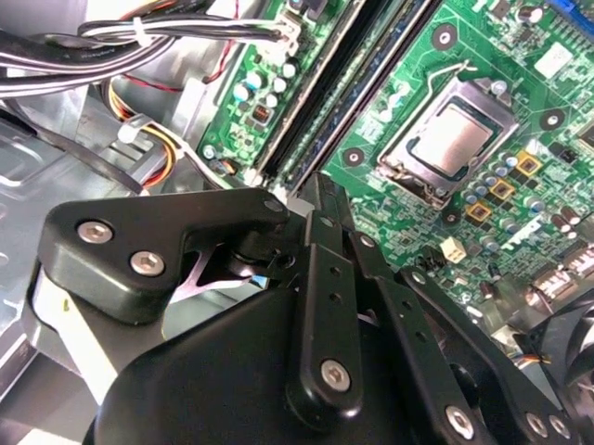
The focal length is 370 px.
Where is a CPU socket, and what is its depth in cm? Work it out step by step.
Position in the image: (448, 138)
Edge pixels: (403, 186), (490, 93)
Size in the image = √((490 - 403)² + (186 - 93)²) = 127 px
Actual size ≈ 6.6 cm
Depth = focal length × actual size / size in the image = 370 × 6.6 / 127 = 19.2 cm
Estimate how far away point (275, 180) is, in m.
0.217
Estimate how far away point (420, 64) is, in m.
0.184
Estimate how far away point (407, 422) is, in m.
0.071
